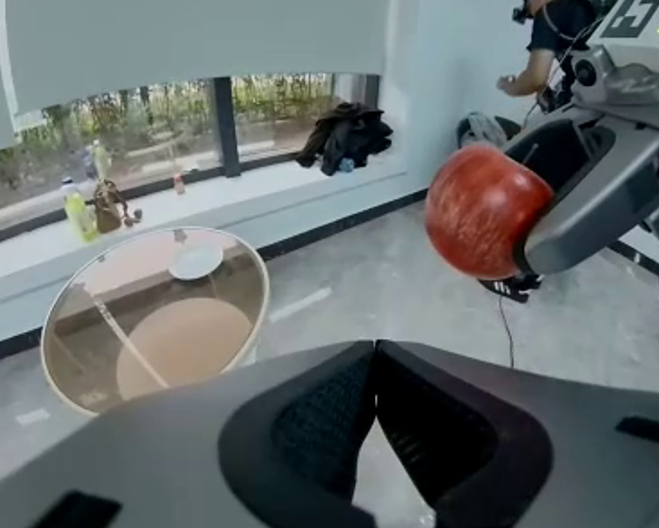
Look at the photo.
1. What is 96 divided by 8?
12
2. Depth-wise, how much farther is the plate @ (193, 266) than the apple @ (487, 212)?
65.8 cm
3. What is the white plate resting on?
The white plate is on the round glass-topped table.
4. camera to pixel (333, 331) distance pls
120.0 cm
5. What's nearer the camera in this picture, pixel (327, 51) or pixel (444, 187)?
pixel (444, 187)
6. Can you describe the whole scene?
A grey gripper fills the bottom of the view, and another gripper on the right holds a red, apple-like fruit. On the left, a round glass-topped table with a white plate on it stands near a window whose sill holds bottles and a dark bundle of cloth. A person in a dark top is partly visible at the upper right, and the floor is grey.
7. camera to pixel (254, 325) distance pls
63.0 cm
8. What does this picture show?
A robot gripper holds a red apple in a room with a round glass table, a white plate and a window with a cluttered sill.
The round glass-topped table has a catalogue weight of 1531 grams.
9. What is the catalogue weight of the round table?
1531 grams
